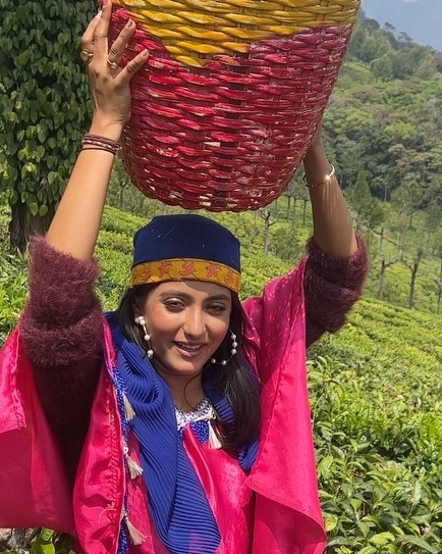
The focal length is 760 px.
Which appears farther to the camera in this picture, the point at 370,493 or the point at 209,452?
the point at 370,493

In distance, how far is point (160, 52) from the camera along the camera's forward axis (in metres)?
1.24

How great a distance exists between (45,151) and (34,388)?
14.2 feet

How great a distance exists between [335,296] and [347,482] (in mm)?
652

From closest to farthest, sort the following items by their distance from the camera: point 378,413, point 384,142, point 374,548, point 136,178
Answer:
point 136,178, point 374,548, point 378,413, point 384,142

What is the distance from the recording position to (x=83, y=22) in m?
5.31

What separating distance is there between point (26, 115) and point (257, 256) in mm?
18988

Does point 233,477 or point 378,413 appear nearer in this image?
point 233,477

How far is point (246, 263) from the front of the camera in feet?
66.8

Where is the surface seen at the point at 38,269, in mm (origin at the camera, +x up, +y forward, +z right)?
(12, 1281, -306)

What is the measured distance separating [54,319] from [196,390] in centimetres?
48

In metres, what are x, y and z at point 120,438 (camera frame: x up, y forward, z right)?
(-0.29, 1.38, -0.18)

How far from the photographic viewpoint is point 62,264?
127 centimetres

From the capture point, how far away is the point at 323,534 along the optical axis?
150cm

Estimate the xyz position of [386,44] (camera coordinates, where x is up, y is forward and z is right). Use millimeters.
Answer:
(22497, 73020, 16045)

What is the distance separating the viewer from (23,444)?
134 cm

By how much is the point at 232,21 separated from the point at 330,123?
49.2 metres

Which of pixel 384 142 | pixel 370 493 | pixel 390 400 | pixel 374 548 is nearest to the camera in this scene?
pixel 374 548

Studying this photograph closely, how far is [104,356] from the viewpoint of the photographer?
139 cm

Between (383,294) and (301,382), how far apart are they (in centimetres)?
2910

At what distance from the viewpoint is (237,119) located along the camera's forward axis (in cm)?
125

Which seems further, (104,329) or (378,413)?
(378,413)

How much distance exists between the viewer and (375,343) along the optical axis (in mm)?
15997
